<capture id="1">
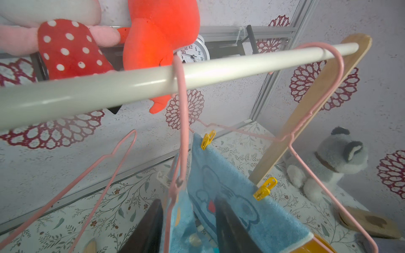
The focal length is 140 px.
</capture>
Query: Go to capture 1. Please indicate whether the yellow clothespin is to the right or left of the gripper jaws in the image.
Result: right
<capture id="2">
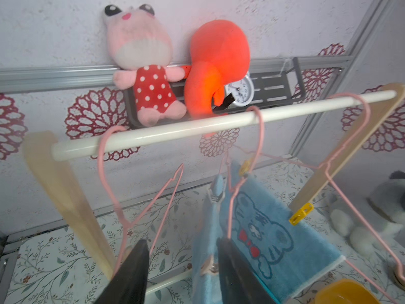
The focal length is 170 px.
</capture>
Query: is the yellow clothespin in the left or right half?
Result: right
